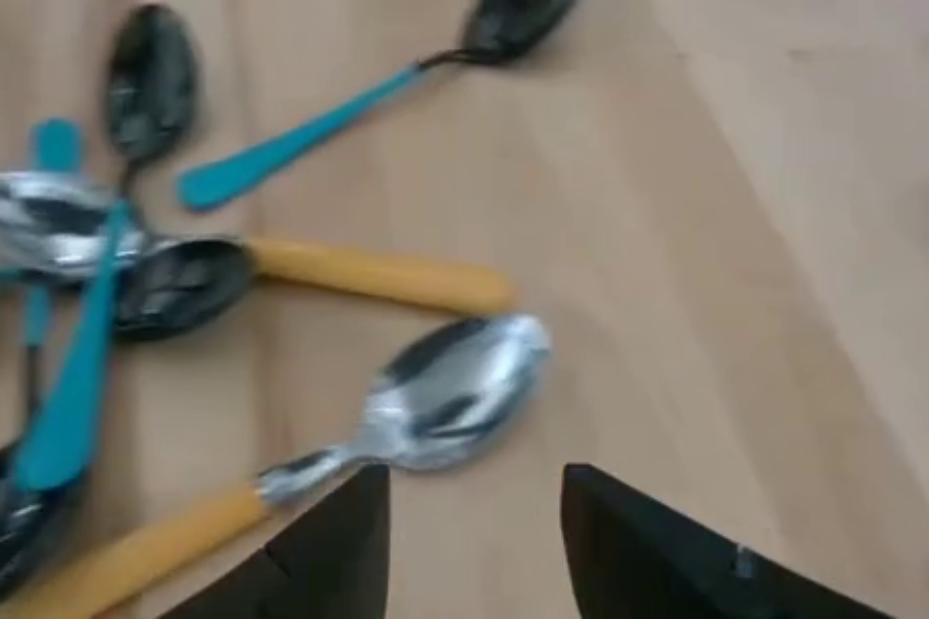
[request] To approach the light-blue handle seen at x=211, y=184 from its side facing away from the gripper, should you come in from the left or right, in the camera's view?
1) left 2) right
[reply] 1) left
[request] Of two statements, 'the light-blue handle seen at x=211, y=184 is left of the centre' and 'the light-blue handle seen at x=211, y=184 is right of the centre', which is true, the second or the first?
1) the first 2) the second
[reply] 1) the first
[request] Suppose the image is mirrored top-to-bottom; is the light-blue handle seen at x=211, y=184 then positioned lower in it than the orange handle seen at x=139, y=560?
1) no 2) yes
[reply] 2) yes
